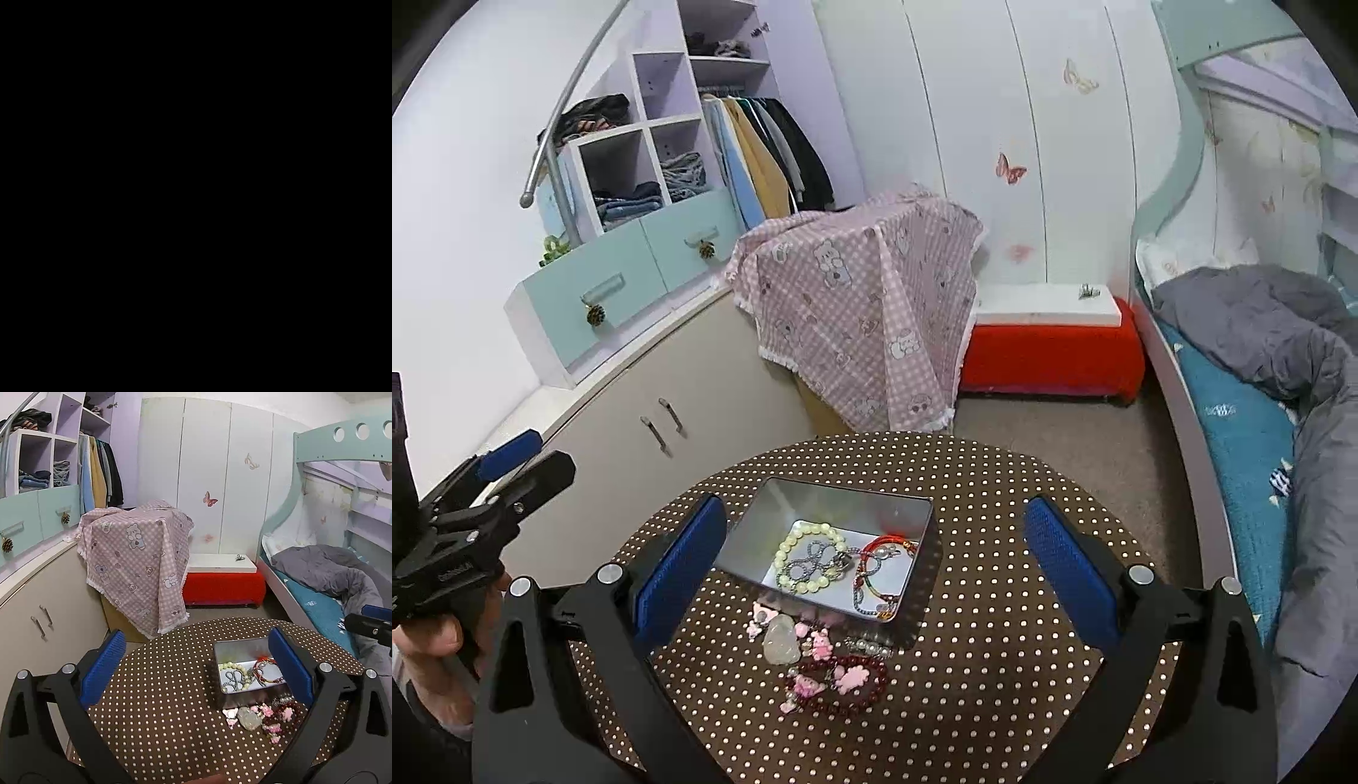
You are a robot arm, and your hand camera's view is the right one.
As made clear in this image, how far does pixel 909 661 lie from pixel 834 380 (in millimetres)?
952

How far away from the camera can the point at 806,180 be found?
4.095 feet

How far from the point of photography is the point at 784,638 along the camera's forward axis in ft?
0.77

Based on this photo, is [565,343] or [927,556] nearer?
[927,556]

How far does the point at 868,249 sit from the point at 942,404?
44.4cm

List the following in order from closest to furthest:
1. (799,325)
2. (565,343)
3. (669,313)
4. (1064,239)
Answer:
1. (565,343)
2. (669,313)
3. (799,325)
4. (1064,239)

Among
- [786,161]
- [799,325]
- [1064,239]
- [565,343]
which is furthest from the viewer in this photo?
[1064,239]

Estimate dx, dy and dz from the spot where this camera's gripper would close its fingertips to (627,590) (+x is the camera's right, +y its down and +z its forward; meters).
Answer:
(-0.055, 0.007, -0.069)

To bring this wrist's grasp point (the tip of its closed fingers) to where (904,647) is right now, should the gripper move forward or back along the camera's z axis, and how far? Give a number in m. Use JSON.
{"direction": "forward", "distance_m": 0.087}

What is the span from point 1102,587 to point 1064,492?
0.26 metres

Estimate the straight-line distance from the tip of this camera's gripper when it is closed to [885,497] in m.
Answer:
0.14

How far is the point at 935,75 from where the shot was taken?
1032 millimetres

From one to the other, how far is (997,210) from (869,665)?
4.991ft

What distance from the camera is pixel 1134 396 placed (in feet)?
3.89

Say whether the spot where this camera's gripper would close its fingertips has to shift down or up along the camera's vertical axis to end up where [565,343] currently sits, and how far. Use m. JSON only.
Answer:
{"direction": "up", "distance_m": 0.154}

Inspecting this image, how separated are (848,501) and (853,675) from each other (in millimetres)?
136

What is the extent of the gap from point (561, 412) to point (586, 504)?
20.6 cm

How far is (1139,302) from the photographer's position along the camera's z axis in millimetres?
1127

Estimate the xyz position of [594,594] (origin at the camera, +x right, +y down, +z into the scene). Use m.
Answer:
(-0.059, 0.042, 0.053)

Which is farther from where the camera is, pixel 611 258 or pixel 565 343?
pixel 611 258

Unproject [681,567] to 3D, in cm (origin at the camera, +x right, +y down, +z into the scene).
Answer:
(-4.7, 4.3, 7.6)

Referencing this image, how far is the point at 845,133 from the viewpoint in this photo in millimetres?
1250

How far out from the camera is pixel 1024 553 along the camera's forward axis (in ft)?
0.84

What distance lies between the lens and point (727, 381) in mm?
1005

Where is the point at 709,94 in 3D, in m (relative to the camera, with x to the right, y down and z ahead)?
(-0.585, -1.072, 0.917)

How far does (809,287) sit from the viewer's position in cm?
98.8

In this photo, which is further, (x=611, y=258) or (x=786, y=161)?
(x=786, y=161)
